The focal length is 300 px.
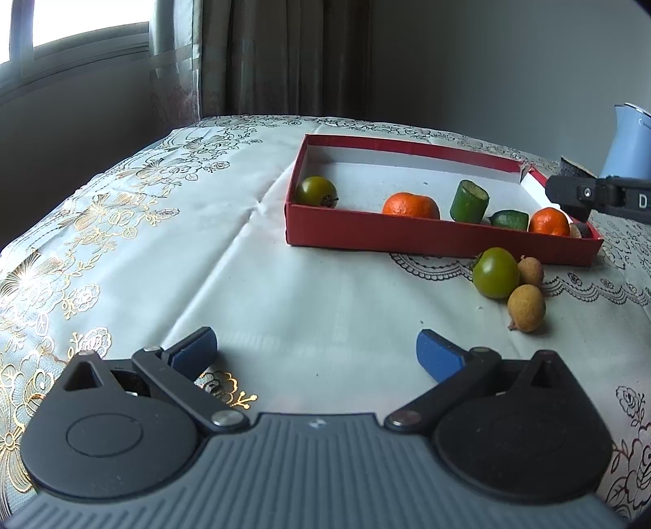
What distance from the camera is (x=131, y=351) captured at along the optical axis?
13.9 cm

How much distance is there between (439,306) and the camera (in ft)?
0.587

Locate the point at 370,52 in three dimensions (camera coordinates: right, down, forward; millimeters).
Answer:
(234, -886, 1082)

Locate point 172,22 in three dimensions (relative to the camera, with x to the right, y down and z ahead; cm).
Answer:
(-35.1, -57.3, 50.7)

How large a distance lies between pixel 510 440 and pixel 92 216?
0.358m

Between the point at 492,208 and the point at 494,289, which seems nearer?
the point at 494,289

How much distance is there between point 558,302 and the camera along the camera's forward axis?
0.180 m

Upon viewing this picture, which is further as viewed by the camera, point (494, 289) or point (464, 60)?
point (464, 60)

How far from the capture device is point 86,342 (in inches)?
5.39

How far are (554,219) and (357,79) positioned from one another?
1.192 meters

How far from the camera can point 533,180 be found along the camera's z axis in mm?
329

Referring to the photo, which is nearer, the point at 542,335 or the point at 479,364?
the point at 479,364

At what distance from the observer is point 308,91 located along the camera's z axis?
2.898 feet

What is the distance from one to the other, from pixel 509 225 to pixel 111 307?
0.317 meters

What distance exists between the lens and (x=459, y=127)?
104.8cm

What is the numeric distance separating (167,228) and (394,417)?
0.238 m

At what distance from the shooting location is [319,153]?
353 millimetres

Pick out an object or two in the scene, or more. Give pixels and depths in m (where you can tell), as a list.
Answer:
- white cloth (204, 252): 0.213 m
- red box (440, 238): 0.206 m
- green tomato (316, 190): 0.232 m
- pale blue jug (631, 143)
